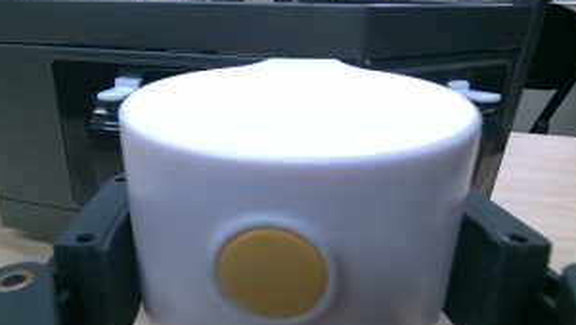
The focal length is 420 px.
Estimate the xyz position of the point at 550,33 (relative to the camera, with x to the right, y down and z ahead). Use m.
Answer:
(0.476, -0.236, 0.817)

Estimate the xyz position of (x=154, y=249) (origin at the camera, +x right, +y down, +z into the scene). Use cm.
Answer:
(-2.3, 1.5, 6.9)

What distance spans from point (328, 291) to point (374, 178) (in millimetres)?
18

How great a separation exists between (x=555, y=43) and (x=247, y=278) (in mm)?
933

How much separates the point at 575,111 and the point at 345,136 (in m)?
1.55

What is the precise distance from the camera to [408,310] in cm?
7.0

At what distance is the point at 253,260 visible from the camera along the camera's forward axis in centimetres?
6.0

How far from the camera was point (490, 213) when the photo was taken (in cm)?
8.2

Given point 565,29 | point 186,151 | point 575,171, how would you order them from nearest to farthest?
point 186,151
point 575,171
point 565,29

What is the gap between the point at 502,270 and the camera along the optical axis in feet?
0.24

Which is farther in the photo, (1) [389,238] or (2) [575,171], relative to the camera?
(2) [575,171]

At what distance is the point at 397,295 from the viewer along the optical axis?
2.63 inches

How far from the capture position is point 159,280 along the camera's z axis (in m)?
0.07

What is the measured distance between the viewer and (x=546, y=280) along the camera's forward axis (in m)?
0.08

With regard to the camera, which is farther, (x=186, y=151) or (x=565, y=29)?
(x=565, y=29)

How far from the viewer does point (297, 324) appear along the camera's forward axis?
6.3 centimetres
